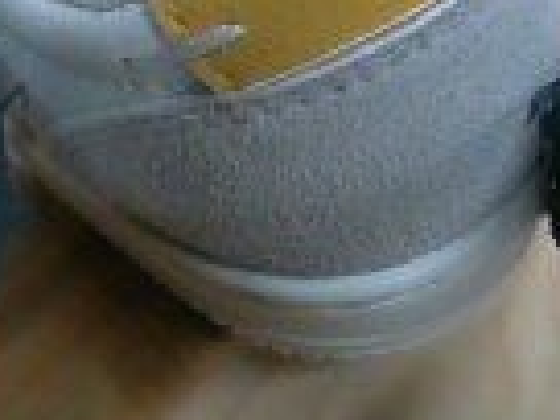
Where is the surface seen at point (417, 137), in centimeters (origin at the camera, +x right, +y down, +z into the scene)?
(1.4, -0.8, 9.3)

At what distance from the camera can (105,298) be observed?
140mm

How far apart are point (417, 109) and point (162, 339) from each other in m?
0.064

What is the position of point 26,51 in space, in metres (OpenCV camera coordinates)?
(-0.028, -0.017, 0.095)

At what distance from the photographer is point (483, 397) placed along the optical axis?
134 millimetres

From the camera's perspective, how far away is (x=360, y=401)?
13.3 cm

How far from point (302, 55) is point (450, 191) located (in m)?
0.022

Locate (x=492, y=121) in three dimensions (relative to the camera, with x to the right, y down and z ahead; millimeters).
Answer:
(22, -9, 95)

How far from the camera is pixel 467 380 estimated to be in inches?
5.30

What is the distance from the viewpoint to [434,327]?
0.115 m

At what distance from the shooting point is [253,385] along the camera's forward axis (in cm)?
13.4

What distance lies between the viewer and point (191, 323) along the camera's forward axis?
0.138 metres

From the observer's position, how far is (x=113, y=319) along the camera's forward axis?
0.454 feet

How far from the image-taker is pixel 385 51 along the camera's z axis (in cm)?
8.7

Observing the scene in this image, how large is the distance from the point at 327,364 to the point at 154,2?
0.224ft
